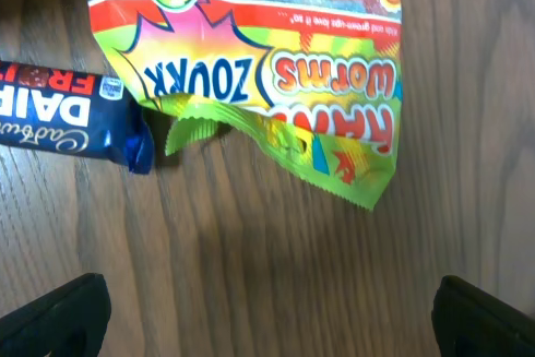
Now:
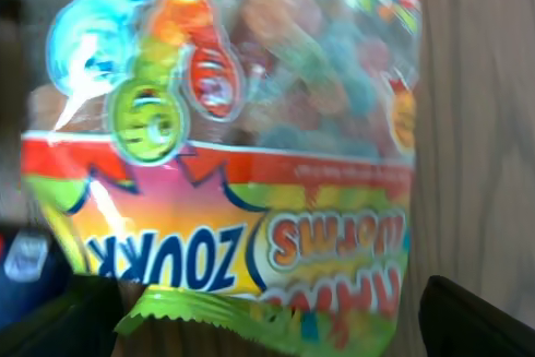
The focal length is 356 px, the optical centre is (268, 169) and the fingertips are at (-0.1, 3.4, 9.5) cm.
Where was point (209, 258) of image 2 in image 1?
[228, 78]
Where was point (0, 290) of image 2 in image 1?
[98, 106]
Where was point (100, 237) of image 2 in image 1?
[152, 65]
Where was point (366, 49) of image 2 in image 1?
out of view
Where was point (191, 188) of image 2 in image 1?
[209, 27]
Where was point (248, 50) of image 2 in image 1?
out of view
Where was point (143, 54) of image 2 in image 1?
out of view
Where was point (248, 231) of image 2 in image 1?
[256, 62]
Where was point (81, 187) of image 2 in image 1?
[133, 30]
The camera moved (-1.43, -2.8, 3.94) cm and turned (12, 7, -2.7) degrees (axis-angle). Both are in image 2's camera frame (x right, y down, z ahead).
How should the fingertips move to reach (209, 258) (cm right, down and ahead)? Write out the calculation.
Match in image 1: (228, 78)
Lens distortion: small
Without the rotation = (228, 78) rotated by (-12, -7, 2.7) degrees = (188, 151)
Shift in y = 151 - 258 = -107 px
Pixels from centre = 151 - 169 = -18 px
Depth = (focal length * move down - pixels from centre * move ahead) / shift = (356 * (-2.8) - (-18) * 3.94) / (-107) = (-996.8 - (-70.92)) / (-107) = -925.88 / (-107) = 8.7 cm
Right of the camera = (x - centre x) * depth / focal length = (209 - 268) * 8.7 / 356 = -1.4 cm
Down from the camera = (y - centre y) * depth / focal length = (258 - 169) * 8.7 / 356 = 2.2 cm
Offset = (right, down, depth) - fingertips = (-1.4, 2.2, 8.7) - (-0.1, 3.4, 9.5) = (-1.3, -1.2, -0.8) cm
Would the fingertips close on that exact spot? maybe
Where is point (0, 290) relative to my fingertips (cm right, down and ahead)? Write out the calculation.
Match in image 1: (98, 106)
Lens distortion: small
Without the rotation = (98, 106) rotated by (-12, -7, 2.7) degrees = (46, 170)
Shift in y = 170 - 290 = -120 px
Pixels from centre = 170 - 169 = 1 px
Depth = (focal length * move down - pixels from centre * move ahead) / shift = (356 * (-2.8) - 1 * 3.94) / (-120) = (-996.8 - 3.94) / (-120) = -1000.74 / (-120) = 8.3 cm
Right of the camera = (x - centre x) * depth / focal length = (0 - 268) * 8.3 / 356 = -6.2 cm
Down from the camera = (y - centre y) * depth / focal length = (290 - 169) * 8.3 / 356 = 2.8 cm
Offset = (right, down, depth) - fingertips = (-6.2, 2.8, 8.3) - (-0.1, 3.4, 9.5) = (-6.1, -0.6, -1.2) cm
Would the fingertips close on that exact spot? no
